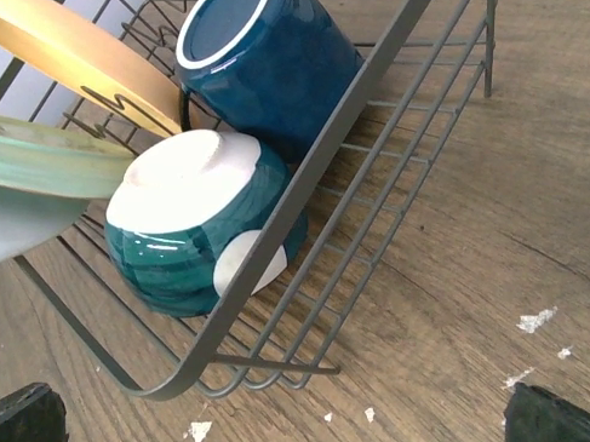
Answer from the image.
Euclidean distance the surface at 121,438 to the surface at 474,283:
24.8 centimetres
distance camera to the surface at 29,222:
26.2 centimetres
the surface at 474,283 camera distance:
22.7 centimetres
